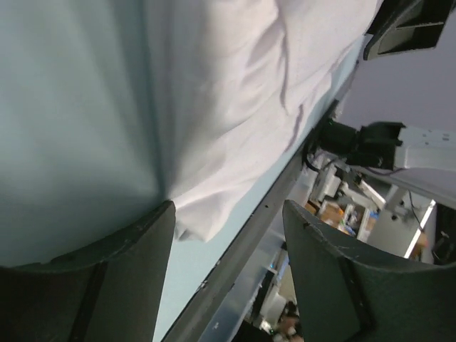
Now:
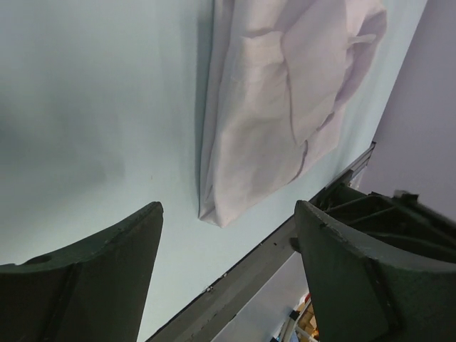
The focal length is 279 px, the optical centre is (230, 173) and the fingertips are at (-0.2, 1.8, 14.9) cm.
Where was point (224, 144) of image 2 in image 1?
[190, 165]
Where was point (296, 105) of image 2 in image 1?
[293, 75]
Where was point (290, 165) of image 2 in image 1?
[280, 139]
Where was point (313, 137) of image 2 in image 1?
[309, 97]
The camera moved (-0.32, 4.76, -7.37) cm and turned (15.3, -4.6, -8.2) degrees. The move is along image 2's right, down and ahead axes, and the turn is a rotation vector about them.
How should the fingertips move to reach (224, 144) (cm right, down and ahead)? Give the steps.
In image 1: (190, 165)
Lens distortion: small
Corrected for the turn = (190, 165) rotated by (-15.3, 4.6, 8.2) degrees = (208, 236)
Disparity in y = 236 − 144 = 92 px
Pixels from centre = 236 − 173 = 63 px
Depth = (focal length × move down − pixels from centre × move ahead) / disparity = (279 × 4.76 − 63 × (-7.37)) / 92 = (1328.04 − (-464.31)) / 92 = 1792.35 / 92 = 19.5 cm
Right of the camera = (x − centre x) × depth / focal length = (224 − 230) × 19.5 / 279 = -0.4 cm
Down from the camera = (y − centre y) × depth / focal length = (144 − 173) × 19.5 / 279 = -2.0 cm
Offset = (right, down, depth) − fingertips = (-0.4, -2.0, 19.5) − (-0.2, 1.8, 14.9) = (-0.2, -3.8, 4.6) cm
Would closing now pinch that exact spot? no
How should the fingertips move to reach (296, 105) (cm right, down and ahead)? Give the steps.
In image 1: (293, 75)
Lens distortion: small
Corrected for the turn = (293, 75) rotated by (-15.3, 4.6, 8.2) degrees = (321, 163)
Disparity in y = 163 − 105 = 58 px
Pixels from centre = 163 − 173 = -10 px
Depth = (focal length × move down − pixels from centre × move ahead) / disparity = (279 × 4.76 − (-10) × (-7.37)) / 58 = (1328.04 − 73.7) / 58 = 1254.34 / 58 = 21.6 cm
Right of the camera = (x − centre x) × depth / focal length = (296 − 230) × 21.6 / 279 = 5.1 cm
Down from the camera = (y − centre y) × depth / focal length = (105 − 173) × 21.6 / 279 = -5.3 cm
Offset = (right, down, depth) − fingertips = (5.1, -5.3, 21.6) − (-0.2, 1.8, 14.9) = (5.3, -7.1, 6.7) cm
Would closing now pinch that exact spot? no
